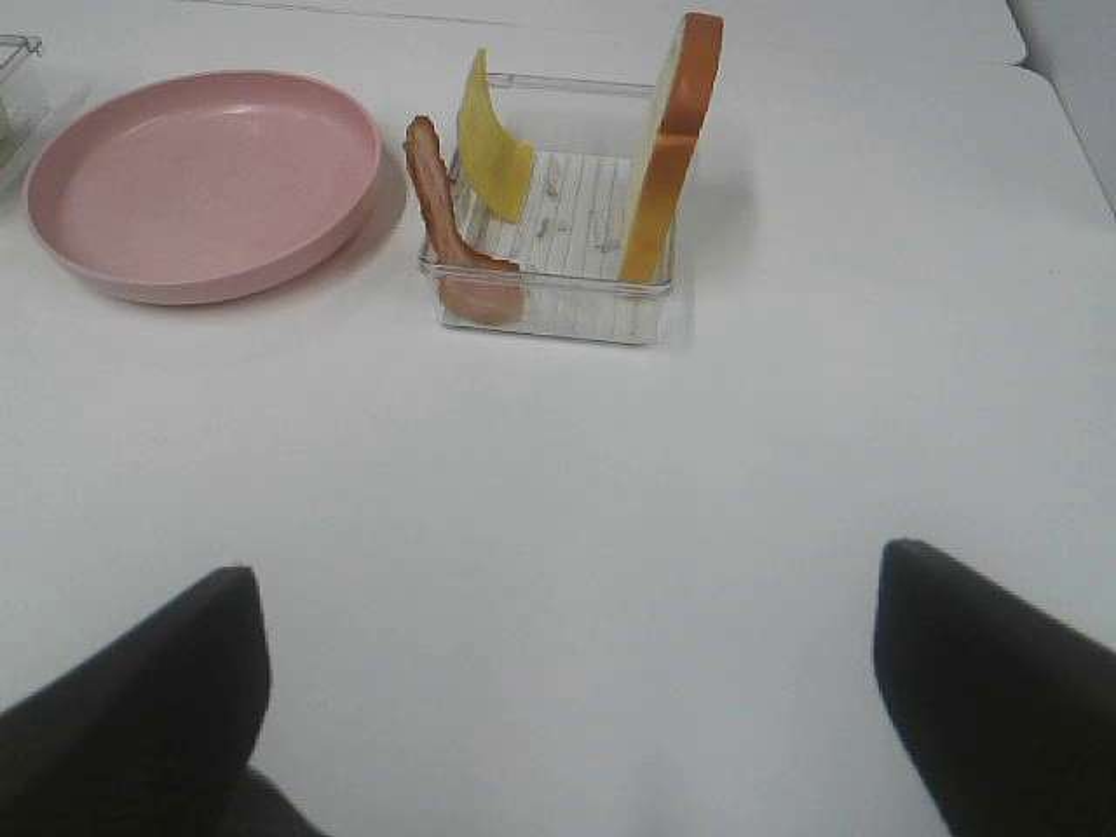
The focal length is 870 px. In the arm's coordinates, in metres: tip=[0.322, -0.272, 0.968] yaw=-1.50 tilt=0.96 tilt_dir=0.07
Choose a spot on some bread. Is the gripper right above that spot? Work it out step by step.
Bread: pixel (687, 74)
Spot straight below the gripper: below the image
Offset right in the image: about 0.069 m
Offset up in the image: about 0.316 m
Image right, in the arm's axes = (cos(yaw), sin(yaw)) = (cos(-1.50), sin(-1.50)) = (0.071, -0.997)
Image up, in the arm's axes = (-sin(yaw), cos(yaw)) = (0.997, 0.071)
Move = offset right * image right + offset up * image up = 0.069 * (0.071, -0.997) + 0.316 * (0.997, 0.071) = (0.320, -0.046) m
New position = tip + move = (0.322, -0.272) + (0.320, -0.046) = (0.642, -0.318) m
Length of the move = sqrt(0.320^2 + (-0.046)^2) = 0.323 m
Lined up (within 0.02 m)? 0.323 >= 0.02, so no
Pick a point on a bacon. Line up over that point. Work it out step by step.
Bacon: pixel (482, 300)
Spot straight below the gripper: below the image
Offset right in the image: about -0.031 m
Offset up in the image: about 0.257 m
Image right, in the arm's axes = (cos(yaw), sin(yaw)) = (cos(-1.50), sin(-1.50)) = (0.071, -0.997)
Image up, in the arm's axes = (-sin(yaw), cos(yaw)) = (0.997, 0.071)
Move = offset right * image right + offset up * image up = -0.031 * (0.071, -0.997) + 0.257 * (0.997, 0.071) = (0.254, 0.049) m
New position = tip + move = (0.322, -0.272) + (0.254, 0.049) = (0.576, -0.223) m
Length of the move = sqrt(0.254^2 + 0.049^2) = 0.259 m
Lined up already (within 0.02 m)? 0.259 >= 0.02, so no
